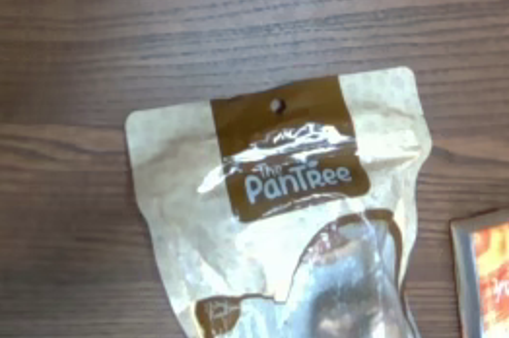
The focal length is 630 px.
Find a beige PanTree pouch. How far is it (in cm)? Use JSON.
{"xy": [272, 169], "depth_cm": 30.7}
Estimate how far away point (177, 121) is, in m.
0.315
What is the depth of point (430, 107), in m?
0.346
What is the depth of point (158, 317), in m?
0.322
